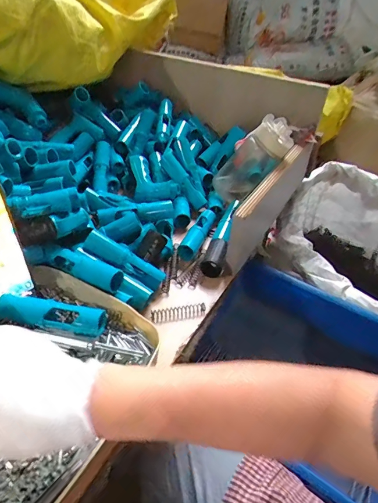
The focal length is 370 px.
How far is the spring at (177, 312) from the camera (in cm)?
50.5
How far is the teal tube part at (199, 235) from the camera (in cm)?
62.3
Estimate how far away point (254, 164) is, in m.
0.640
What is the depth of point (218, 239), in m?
0.602
